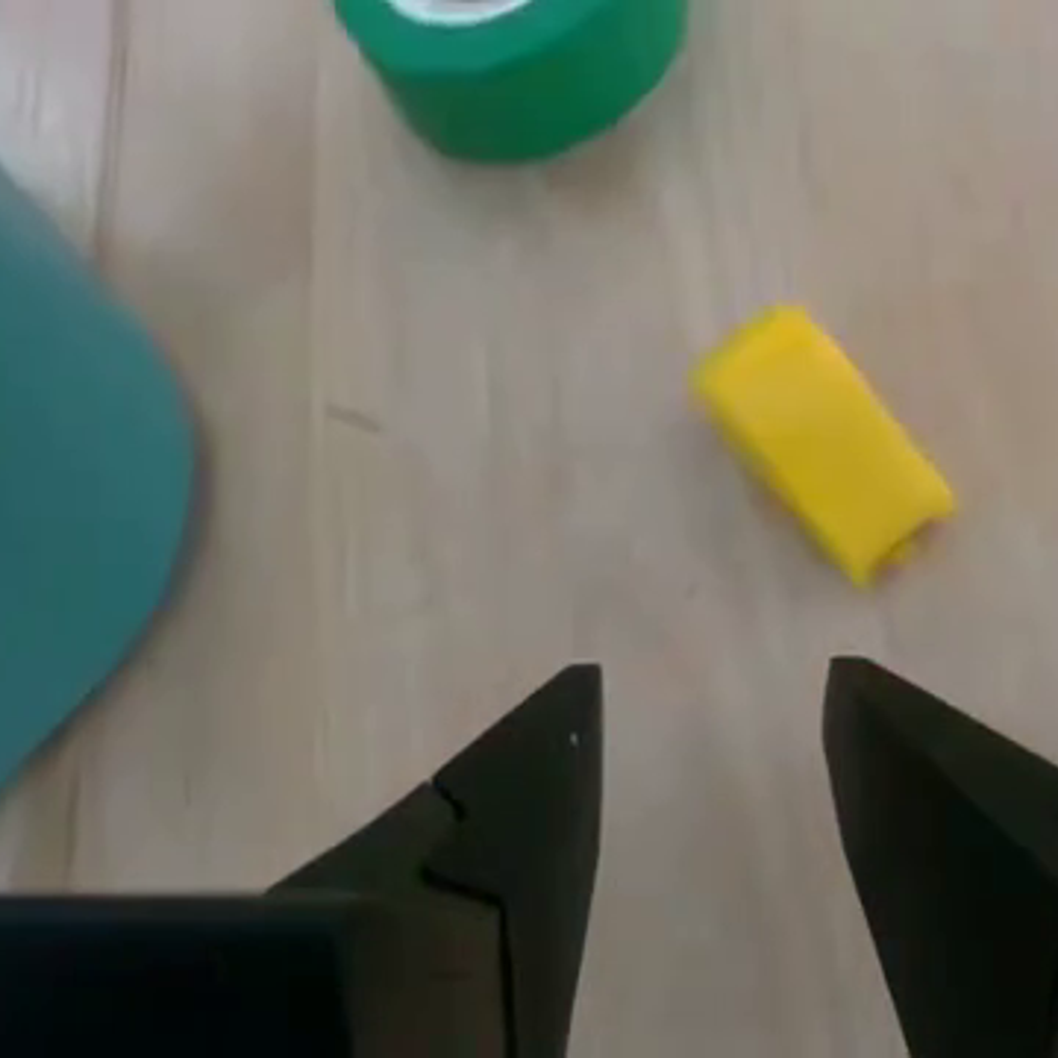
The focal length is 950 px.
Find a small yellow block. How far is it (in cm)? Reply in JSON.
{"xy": [821, 442], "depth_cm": 12.7}
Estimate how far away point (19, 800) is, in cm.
16.6
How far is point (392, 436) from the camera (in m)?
0.167
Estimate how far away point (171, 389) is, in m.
0.172
